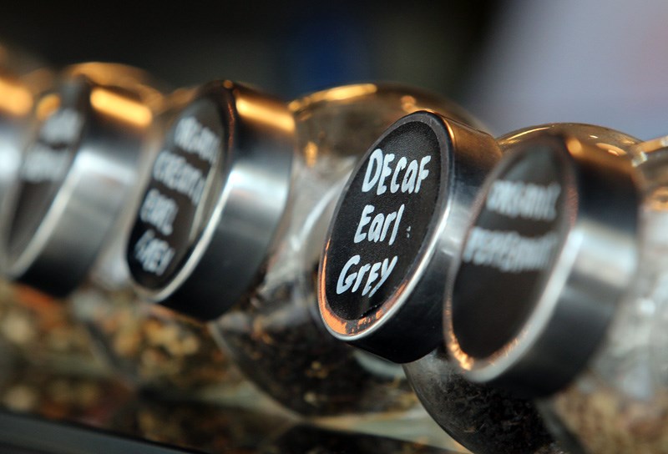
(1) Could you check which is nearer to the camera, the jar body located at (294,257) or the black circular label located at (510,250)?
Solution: Of the jar body located at (294,257) and the black circular label located at (510,250), nearest the camera position is the black circular label.
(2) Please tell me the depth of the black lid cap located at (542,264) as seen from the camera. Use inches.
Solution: The z-distance from the camera to the black lid cap located at (542,264) is 12.4in.
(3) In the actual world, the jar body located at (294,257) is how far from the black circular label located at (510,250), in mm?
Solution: The real-world distance between the jar body located at (294,257) and the black circular label located at (510,250) is approximately 122mm.
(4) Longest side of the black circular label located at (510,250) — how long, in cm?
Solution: At its longest, the black circular label located at (510,250) measures roughly 5.9cm.
